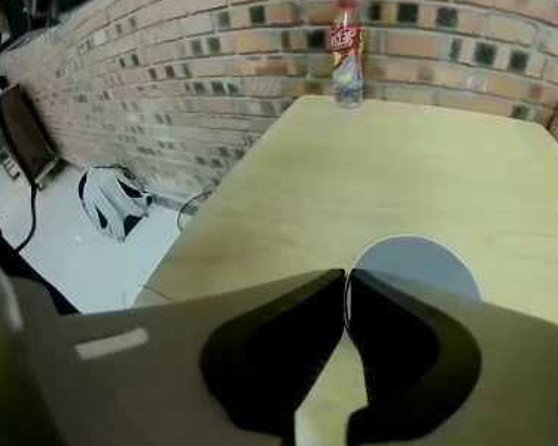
**Question:** Of the two, pixel 512,101 and pixel 494,39, which one is farther back?
**Answer:** Pixel 512,101 is the more distant one.

**Question:** How far back from the lens is pixel 418,33? A rough figure will do.
**Answer:** 0.23 metres from the camera.

**Question:** From pixel 253,67, how far is pixel 494,39? A rough figure will do.
**Answer:** That's roughly 0.50 metres.

**Question:** Please report the distance between the lens and pixel 253,67. A rough figure will do.
**Answer:** Its depth is about 0.44 metres.

**Question:** Depth estimate for pixel 337,31, please. A rough figure will do.
**Answer:** Roughly 0.26 metres from the viewpoint.

